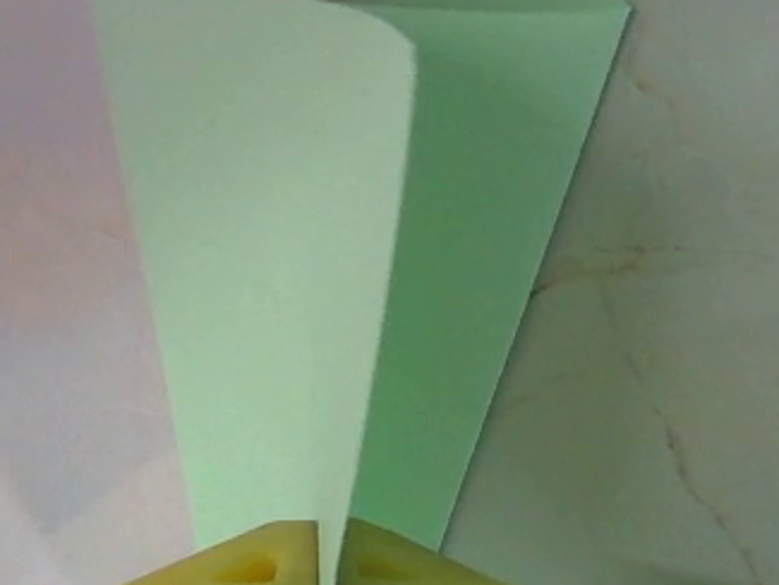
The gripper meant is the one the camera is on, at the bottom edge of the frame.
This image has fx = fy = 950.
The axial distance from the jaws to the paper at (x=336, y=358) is 28 mm.
